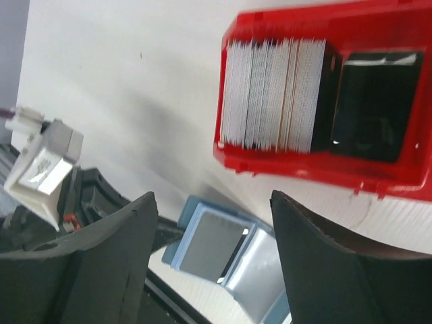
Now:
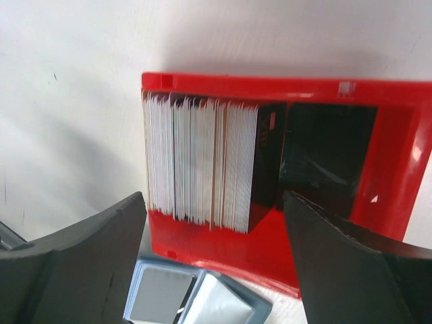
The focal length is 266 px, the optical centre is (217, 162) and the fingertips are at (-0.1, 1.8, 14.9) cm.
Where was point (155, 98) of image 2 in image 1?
[239, 43]
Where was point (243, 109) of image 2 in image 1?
[313, 42]
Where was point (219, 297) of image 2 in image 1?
[268, 251]
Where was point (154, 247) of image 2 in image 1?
[227, 163]
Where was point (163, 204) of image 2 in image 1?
[233, 135]
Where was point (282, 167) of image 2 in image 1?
[336, 113]
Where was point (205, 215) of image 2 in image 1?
[272, 141]
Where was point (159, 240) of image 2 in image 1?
[232, 159]
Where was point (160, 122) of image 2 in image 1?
[241, 64]
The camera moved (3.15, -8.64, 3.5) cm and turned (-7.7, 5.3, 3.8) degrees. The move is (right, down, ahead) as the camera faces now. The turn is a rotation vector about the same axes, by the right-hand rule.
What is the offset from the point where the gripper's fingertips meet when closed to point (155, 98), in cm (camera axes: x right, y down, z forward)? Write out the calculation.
In image 1: (239, 43)
Lens distortion: small
Corrected for the turn = (239, 43) rotated by (7.7, -5.3, -3.8) degrees = (205, -3)
Parallax in y = -3 - 98 = -101 px
Pixels from centre = -3 - 162 = -165 px
Depth = (focal length × move down - pixels from centre × move ahead) / parallax = (266 × (-8.64) - (-165) × 3.5) / (-101) = (-2298.24 - (-577.5)) / (-101) = -1720.74 / (-101) = 17.0 cm
Right of the camera = (x - centre x) × depth / focal length = (155 - 217) × 17.0 / 266 = -4.0 cm
Down from the camera = (y - centre y) × depth / focal length = (98 - 162) × 17.0 / 266 = -4.1 cm
Offset = (right, down, depth) - fingertips = (-4.0, -4.1, 17.0) - (-0.1, 1.8, 14.9) = (-3.9, -5.9, 2.1) cm
Between the fingers? no
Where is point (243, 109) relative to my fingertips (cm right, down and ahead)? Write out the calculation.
In image 1: (313, 42)
Lens distortion: small
Corrected for the turn = (313, 42) rotated by (7.7, -5.3, -3.8) degrees = (282, -6)
Parallax in y = -6 - 109 = -115 px
Pixels from centre = -6 - 162 = -168 px
Depth = (focal length × move down - pixels from centre × move ahead) / parallax = (266 × (-8.64) - (-168) × 3.5) / (-115) = (-2298.24 - (-588)) / (-115) = -1710.24 / (-115) = 14.9 cm
Right of the camera = (x - centre x) × depth / focal length = (243 - 217) × 14.9 / 266 = 1.5 cm
Down from the camera = (y - centre y) × depth / focal length = (109 - 162) × 14.9 / 266 = -3.0 cm
Offset = (right, down, depth) - fingertips = (1.5, -3.0, 14.9) - (-0.1, 1.8, 14.9) = (1.6, -4.8, 0.0) cm
Between the fingers? no
